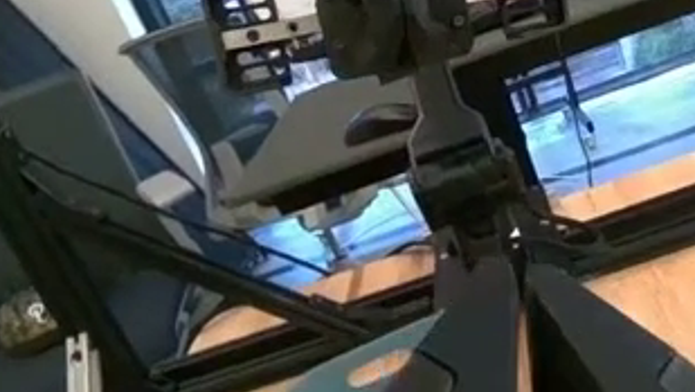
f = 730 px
**Question:** What's the range from the camera to point (192, 341)? Roughly is fine. Tell me briefly.
**Answer:** The camera is 0.85 m from point (192, 341).

**Question:** What's the depth of point (351, 43) in this frame? Roughly is fine. Tell me briefly.
**Answer:** Depth: 0.35 m.

**Question:** Point (122, 172): more than 3 m from the lens or not?
**Answer:** No

